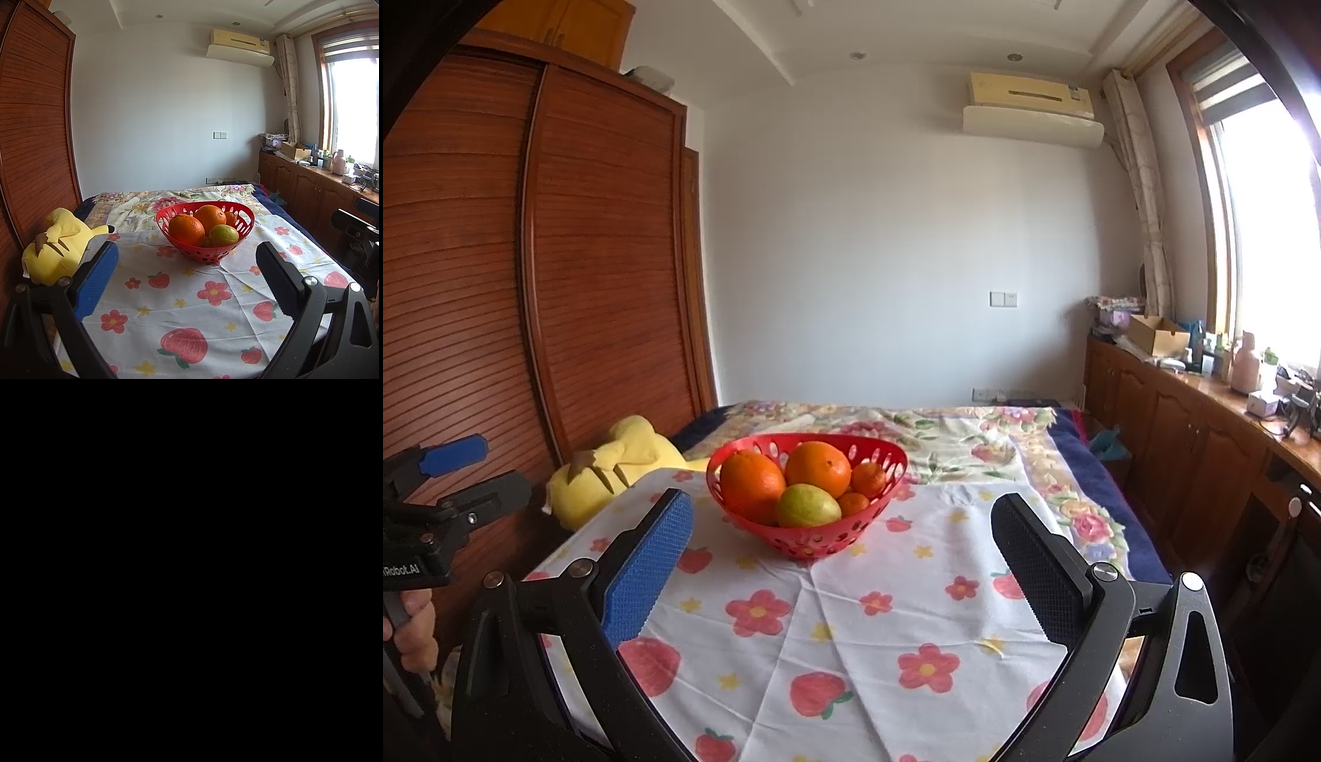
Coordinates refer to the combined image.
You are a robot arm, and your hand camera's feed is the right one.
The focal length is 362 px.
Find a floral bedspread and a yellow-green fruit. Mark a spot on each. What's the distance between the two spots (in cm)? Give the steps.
Floral bedspread: pixel (969, 434), depth ≈ 127.3 cm
Yellow-green fruit: pixel (806, 505), depth ≈ 33.8 cm
Offset across the image ≈ 50.5 cm
Depth offset = 127.3 - 33.8 = 93.5 cm
Straight-line distance = sqrt(offset across the image^2 + depth offset^2) = sqrt(50.5^2 + 93.5^2) = 106.3 cm
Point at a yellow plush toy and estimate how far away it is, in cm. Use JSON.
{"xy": [618, 470], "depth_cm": 71.4}
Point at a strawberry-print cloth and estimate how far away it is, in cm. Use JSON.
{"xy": [852, 633], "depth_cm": 28.8}
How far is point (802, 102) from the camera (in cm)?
179.5
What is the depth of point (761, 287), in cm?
225.8
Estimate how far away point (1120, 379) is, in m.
1.472
